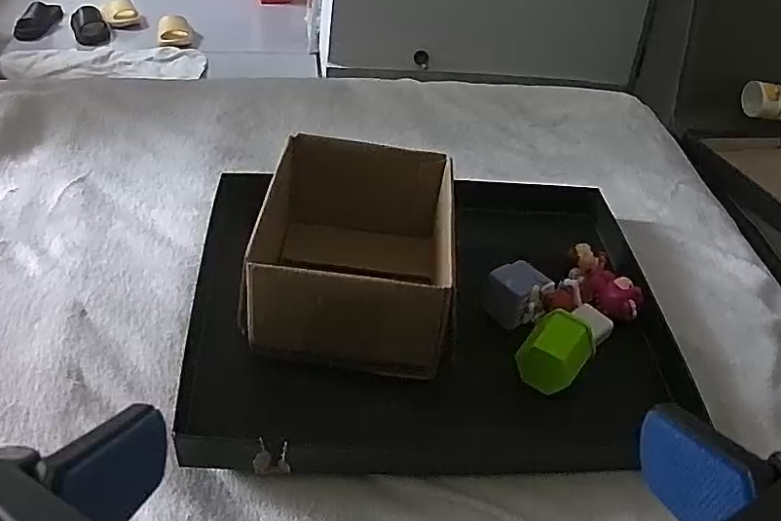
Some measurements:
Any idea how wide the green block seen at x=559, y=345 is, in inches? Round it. 2 in or so.
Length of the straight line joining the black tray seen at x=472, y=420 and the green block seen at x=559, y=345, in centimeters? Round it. 9 cm or so.
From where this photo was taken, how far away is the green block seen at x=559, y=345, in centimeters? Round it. It's roughly 56 cm from the lens.
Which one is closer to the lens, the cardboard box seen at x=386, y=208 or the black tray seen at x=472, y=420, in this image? The black tray is closer.
